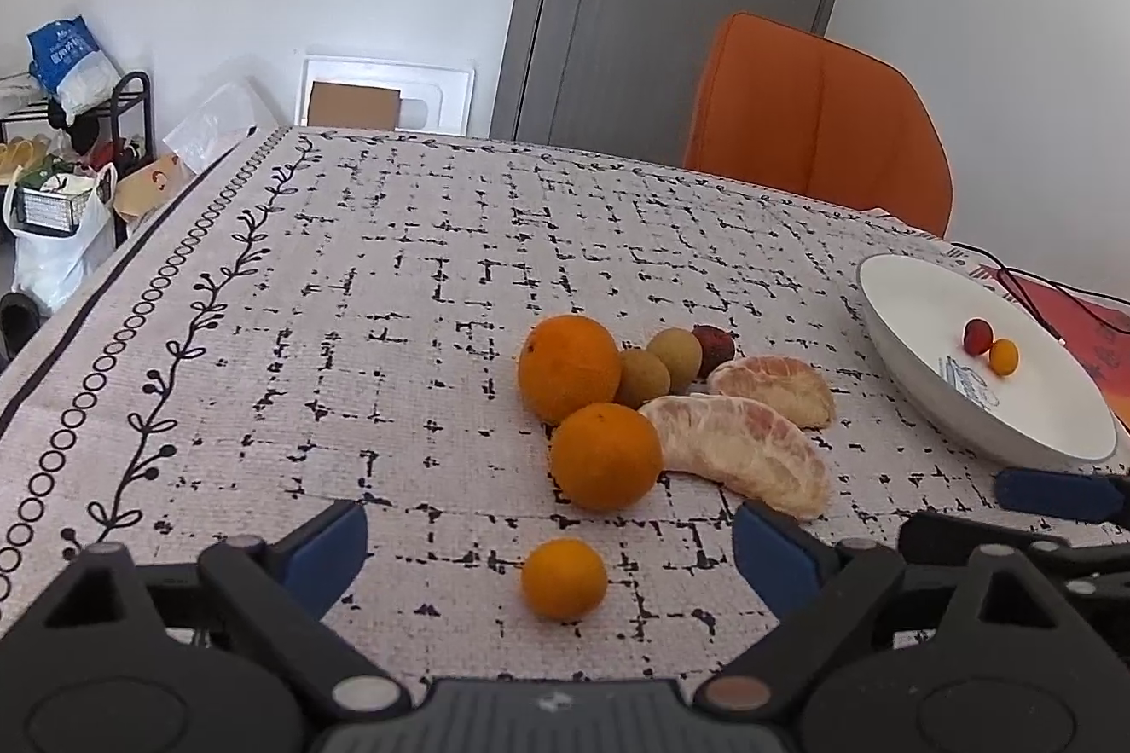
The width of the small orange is 2.6 centimetres.
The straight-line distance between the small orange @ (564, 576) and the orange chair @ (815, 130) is 85.4 centimetres.
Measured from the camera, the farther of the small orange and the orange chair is the orange chair.
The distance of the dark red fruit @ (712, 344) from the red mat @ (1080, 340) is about 53.8 centimetres.
